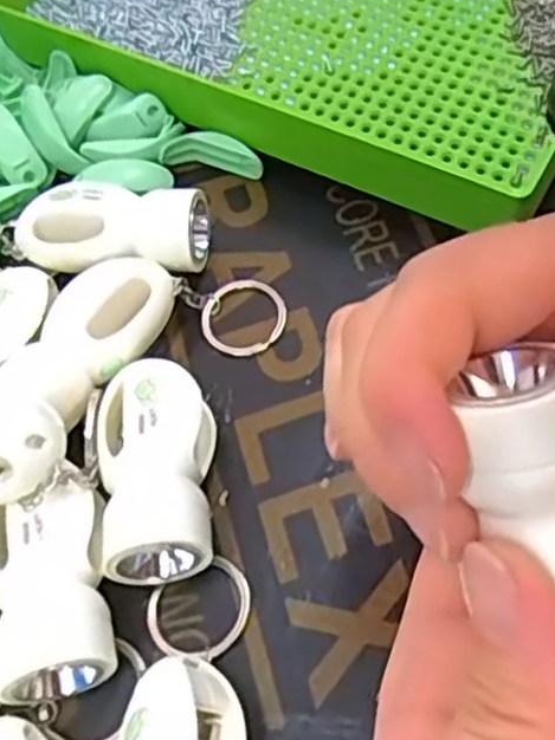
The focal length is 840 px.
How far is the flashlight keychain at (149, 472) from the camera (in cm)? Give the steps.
Edge pixels: (153, 357), (153, 586)
True size ≈ 6.9 cm
Size in the image = 586 − 357 = 229 px
Distance from the camera = focal length × true size ÷ size in the image = 840 × 6.9 ÷ 229 = 25.3 cm
